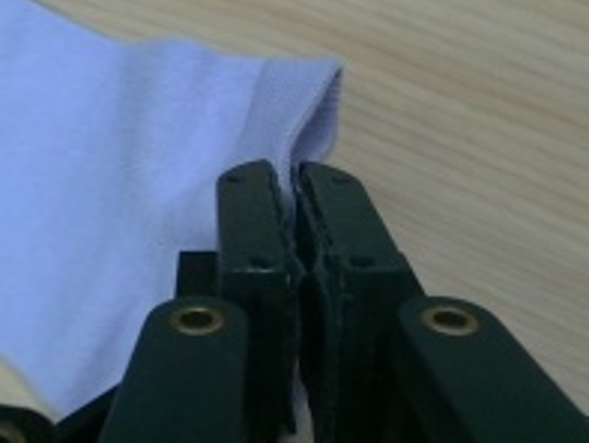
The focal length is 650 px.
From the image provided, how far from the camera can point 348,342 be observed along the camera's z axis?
0.08 m

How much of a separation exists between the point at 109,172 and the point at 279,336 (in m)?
0.08

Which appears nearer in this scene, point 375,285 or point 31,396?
point 375,285

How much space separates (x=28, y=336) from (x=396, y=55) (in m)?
0.11

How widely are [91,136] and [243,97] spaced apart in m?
0.04

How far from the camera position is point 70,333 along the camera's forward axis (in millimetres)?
126

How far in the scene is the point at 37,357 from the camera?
12.4cm

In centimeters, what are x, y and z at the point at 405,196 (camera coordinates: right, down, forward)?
(2.5, -0.6, 15.4)

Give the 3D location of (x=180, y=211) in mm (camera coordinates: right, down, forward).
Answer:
(-23, -2, 129)

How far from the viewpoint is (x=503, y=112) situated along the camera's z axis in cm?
16.4

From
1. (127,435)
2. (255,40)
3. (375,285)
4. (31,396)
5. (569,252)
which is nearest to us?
(127,435)

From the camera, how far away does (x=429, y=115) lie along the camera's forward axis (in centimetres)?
16.4

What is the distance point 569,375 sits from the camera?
0.447ft

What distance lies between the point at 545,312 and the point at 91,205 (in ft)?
0.33

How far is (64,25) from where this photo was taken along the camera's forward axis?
0.18 meters

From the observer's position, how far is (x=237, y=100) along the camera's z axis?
5.39 inches

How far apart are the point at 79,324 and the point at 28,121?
64mm

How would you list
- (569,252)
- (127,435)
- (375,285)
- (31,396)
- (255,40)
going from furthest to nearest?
(255,40)
(569,252)
(31,396)
(375,285)
(127,435)

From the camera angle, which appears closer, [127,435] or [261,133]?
[127,435]

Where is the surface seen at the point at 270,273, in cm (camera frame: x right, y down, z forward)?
(-0.3, 0.6, 7.7)

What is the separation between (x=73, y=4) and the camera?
184 millimetres

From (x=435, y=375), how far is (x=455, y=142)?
0.11m

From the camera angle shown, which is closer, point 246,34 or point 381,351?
point 381,351
